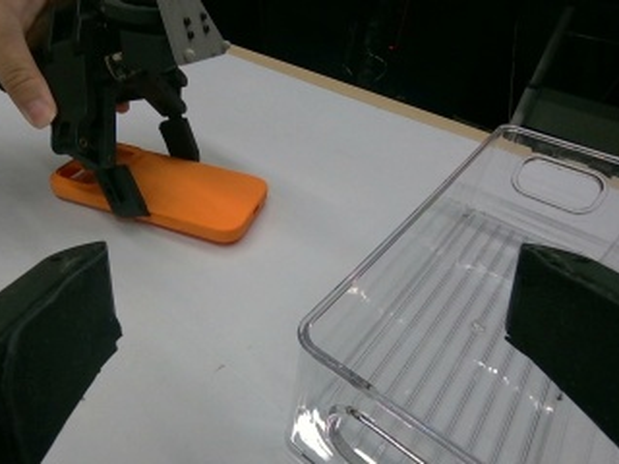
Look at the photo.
Input: Given point (565, 350) and point (202, 434), return the one farther from the camera.
Output: Point (202, 434).
Input: Is point (364, 95) out past 100 cm from the camera? Return a boolean.
Output: False
Input: Would point (140, 95) be more than 20 cm from the camera in this shot? Return a boolean.
Output: True
